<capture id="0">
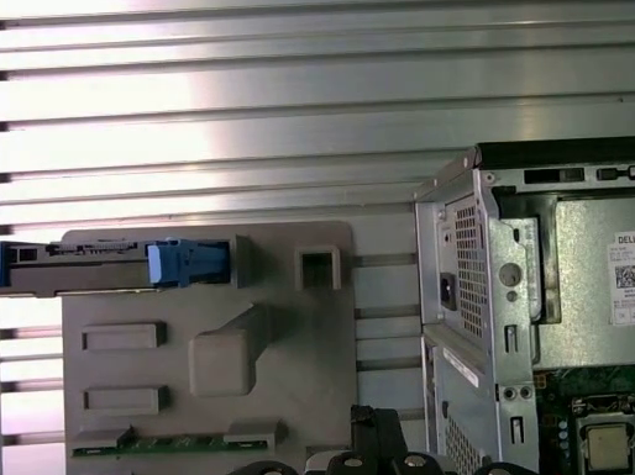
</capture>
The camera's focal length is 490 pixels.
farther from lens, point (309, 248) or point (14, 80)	Point (14, 80).
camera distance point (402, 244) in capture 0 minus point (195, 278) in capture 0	10.0 cm.
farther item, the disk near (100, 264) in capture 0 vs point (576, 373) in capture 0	Point (576, 373) in capture 0.
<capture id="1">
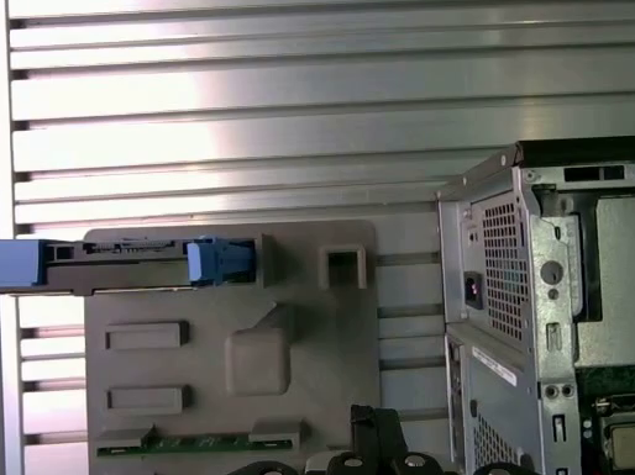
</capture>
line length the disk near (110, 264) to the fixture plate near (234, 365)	7.2 cm.
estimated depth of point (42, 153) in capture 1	38.4 cm.
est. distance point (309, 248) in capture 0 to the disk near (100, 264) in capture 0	14.1 cm.
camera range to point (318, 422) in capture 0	36.5 cm.
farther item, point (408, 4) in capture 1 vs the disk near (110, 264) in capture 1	Point (408, 4) in capture 1.
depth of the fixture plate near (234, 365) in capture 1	22.9 cm.
